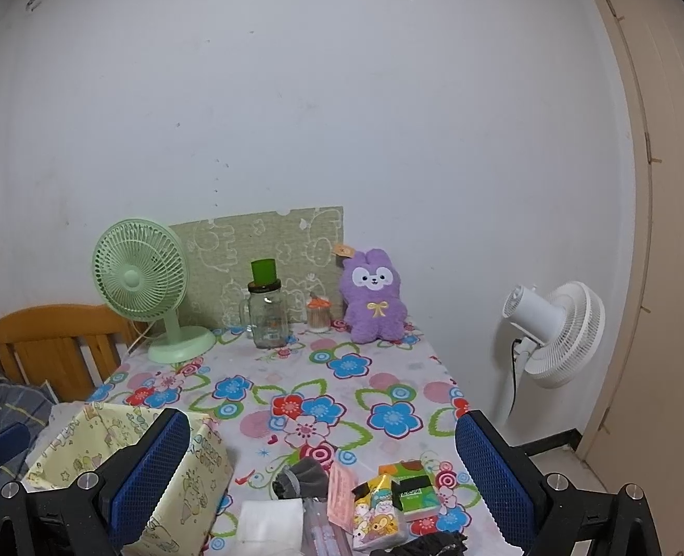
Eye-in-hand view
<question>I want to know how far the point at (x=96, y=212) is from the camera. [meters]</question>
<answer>0.680 meters.</answer>
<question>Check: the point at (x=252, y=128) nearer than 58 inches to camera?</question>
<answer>Yes.</answer>
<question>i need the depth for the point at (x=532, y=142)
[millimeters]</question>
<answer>734 millimeters.</answer>
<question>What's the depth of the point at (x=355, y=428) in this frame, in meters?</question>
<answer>0.414 meters.</answer>
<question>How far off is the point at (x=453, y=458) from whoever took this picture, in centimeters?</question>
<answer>34.1 centimeters.</answer>
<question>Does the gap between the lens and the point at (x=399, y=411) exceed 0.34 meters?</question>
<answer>Yes.</answer>
